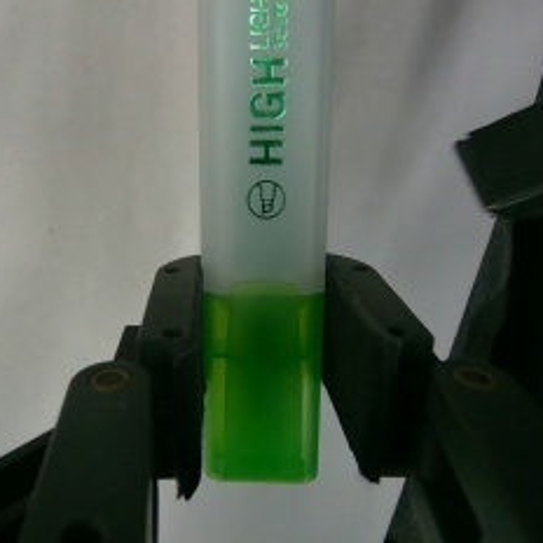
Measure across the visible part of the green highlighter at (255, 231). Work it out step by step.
Physical size ~ 2.0 cm
Edges: (202, 231), (324, 231)
Size in the image = 324 - 202 = 122 px
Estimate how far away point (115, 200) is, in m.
0.16
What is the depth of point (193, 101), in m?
0.16
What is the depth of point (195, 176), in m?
0.16
